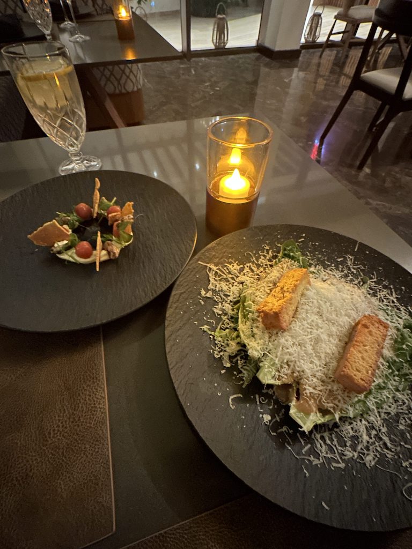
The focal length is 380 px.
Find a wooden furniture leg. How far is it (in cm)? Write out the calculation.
Position in the image: (99, 97)
Endpoints: (78, 67), (120, 127)
Apparent span = √((120 - 78)² + (127 - 67)²) = 73 px
True span ≈ 32.8 cm
Depth = focal length · true span / apparent span = 380 · 32.8 / 73 = 170.7 cm
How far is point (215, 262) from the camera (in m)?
0.75
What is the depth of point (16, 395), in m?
0.66
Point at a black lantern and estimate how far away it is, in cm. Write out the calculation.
Position in the image: (314, 26)
Endpoints: (309, 43), (323, 6)
Apparent span = √((323 - 309)² + (43 - 6)²) = 40 px
True span ≈ 36.9 cm
Depth = focal length · true span / apparent span = 380 · 36.9 / 40 = 350.6 cm
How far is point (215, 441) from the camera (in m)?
0.60
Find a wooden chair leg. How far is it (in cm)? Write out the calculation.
Position in the image: (336, 115)
Endpoints: (318, 147), (351, 87)
Apparent span = √((351 - 318)² + (147 - 87)²) = 68 px
True span ≈ 37.4 cm
Depth = focal length · true span / apparent span = 380 · 37.4 / 68 = 209.0 cm
